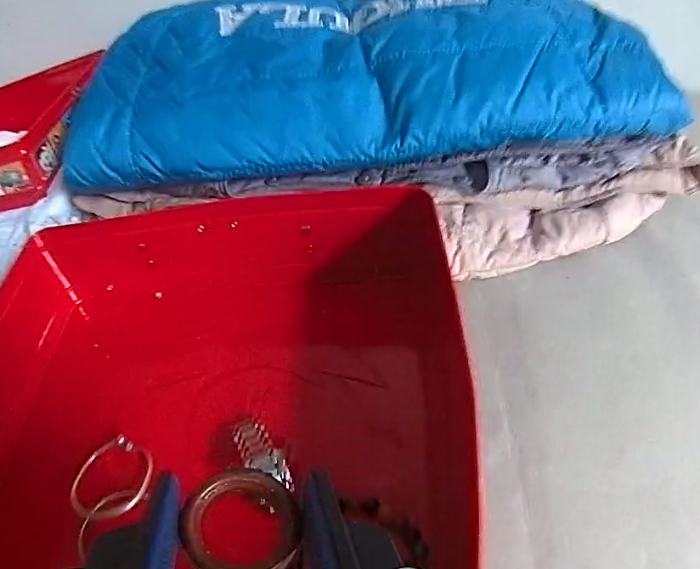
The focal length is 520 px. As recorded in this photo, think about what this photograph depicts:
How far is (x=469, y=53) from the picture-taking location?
0.318 meters

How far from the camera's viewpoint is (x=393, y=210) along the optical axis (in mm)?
288

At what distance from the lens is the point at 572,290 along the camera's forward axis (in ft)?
1.007

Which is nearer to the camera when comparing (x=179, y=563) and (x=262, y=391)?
(x=179, y=563)

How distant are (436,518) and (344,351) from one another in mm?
108

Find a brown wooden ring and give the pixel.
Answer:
(241,526)

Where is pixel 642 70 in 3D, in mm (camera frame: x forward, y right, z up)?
(306, 214, 154)

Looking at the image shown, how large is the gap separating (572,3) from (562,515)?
383 millimetres

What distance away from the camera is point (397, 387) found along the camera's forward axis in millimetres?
266

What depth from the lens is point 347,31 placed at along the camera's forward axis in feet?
1.209

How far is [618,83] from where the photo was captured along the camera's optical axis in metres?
0.303

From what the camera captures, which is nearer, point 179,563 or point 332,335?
point 179,563

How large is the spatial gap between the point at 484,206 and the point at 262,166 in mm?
146

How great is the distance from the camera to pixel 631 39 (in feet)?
1.072

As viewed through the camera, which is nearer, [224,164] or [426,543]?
[426,543]

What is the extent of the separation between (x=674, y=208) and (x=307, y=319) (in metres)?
0.311

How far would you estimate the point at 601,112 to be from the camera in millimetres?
302

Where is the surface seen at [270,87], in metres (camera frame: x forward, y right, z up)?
(0.332, -0.048, 0.133)
